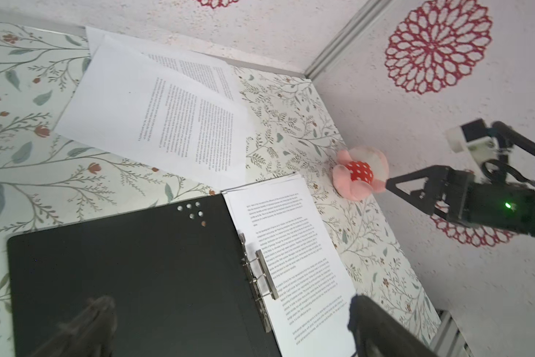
Tell me the along-axis distance from the gripper's tips to the black folder. (in centimeters)
17.6 centimetres
Along the approach direction, how far is the sheet at 144,113 past the fingertips, in centimeters?
34.2 centimetres
In order to align with the sheet at 144,113, should the arm translate left or right?
left
For alignment with the black folder, what lateral step should the arm take, in centimeters?
left by 9.6 centimetres
